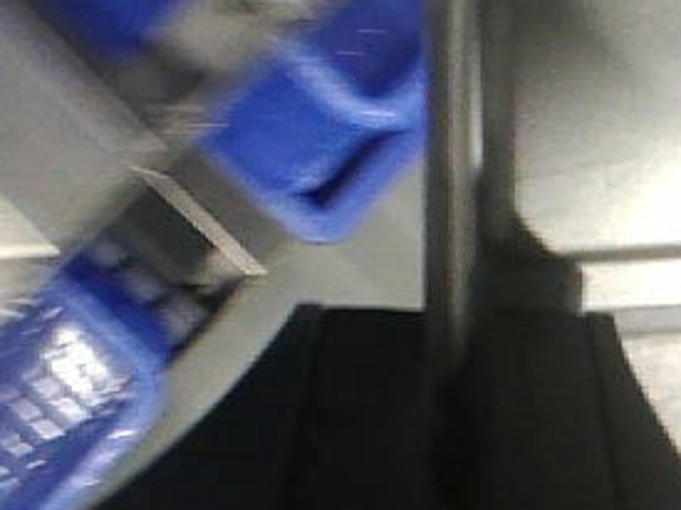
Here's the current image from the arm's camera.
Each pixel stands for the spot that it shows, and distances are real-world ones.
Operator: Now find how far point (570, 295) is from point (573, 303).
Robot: 1 mm
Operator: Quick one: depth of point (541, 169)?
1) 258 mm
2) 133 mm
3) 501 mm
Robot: 2)
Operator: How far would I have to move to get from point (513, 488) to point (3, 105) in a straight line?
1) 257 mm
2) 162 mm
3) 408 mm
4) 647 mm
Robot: 1)
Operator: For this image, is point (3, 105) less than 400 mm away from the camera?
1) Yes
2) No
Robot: 1)
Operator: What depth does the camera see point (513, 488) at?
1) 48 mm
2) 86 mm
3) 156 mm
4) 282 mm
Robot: 2)
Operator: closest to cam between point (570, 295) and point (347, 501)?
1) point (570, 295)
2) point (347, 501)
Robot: 2)
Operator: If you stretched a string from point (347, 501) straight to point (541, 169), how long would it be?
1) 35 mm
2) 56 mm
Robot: 2)
